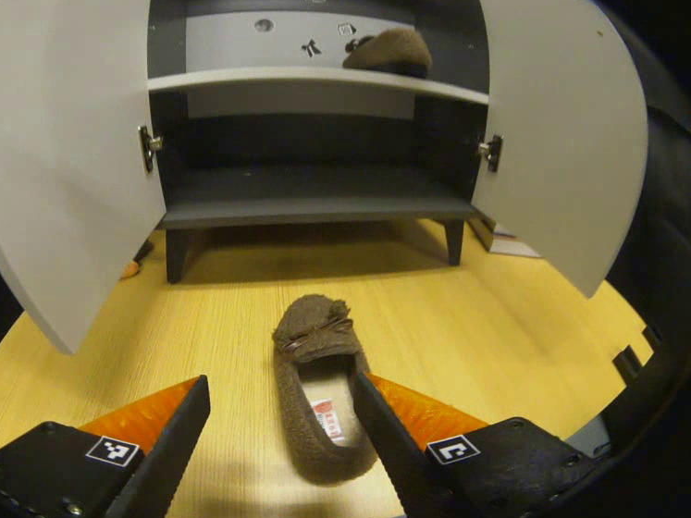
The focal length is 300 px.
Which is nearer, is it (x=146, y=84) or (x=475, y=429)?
(x=475, y=429)

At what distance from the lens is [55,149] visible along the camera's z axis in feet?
0.352

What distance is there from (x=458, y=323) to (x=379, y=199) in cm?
21.8

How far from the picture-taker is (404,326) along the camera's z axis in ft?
1.158

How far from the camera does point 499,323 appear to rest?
0.368m

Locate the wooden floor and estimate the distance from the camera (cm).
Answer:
(487, 324), 36.5 cm

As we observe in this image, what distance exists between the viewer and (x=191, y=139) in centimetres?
47.6

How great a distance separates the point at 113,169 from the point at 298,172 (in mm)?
329

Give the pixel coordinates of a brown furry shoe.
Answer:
[321,388]

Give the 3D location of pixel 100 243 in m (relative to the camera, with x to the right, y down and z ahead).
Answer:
(-0.196, -0.014, 0.178)

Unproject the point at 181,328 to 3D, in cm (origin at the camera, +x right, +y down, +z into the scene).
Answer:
(-19.1, 9.7, 30.3)

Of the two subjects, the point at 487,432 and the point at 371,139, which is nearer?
the point at 487,432

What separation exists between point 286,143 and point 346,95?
0.551ft

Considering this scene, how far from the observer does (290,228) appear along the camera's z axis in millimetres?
532

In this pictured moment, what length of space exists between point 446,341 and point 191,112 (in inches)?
24.10

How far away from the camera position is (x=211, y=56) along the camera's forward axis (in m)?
0.419

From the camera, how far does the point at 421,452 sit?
0.078m

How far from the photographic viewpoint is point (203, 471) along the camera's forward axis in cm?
16.8
